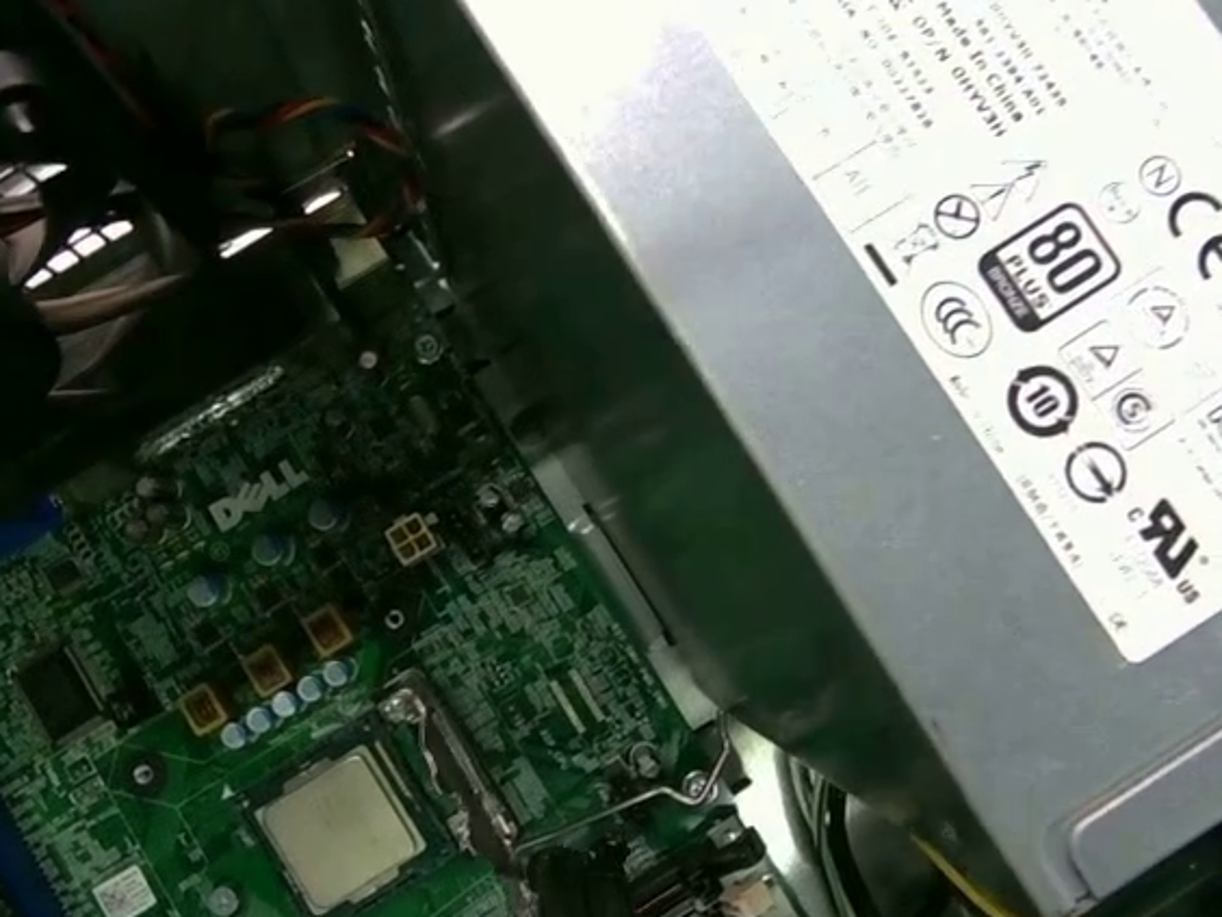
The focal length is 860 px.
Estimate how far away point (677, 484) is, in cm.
11.8
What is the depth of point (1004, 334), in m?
0.081
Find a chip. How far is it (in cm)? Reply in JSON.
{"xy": [343, 833], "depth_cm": 21.2}
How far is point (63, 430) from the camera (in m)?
0.168
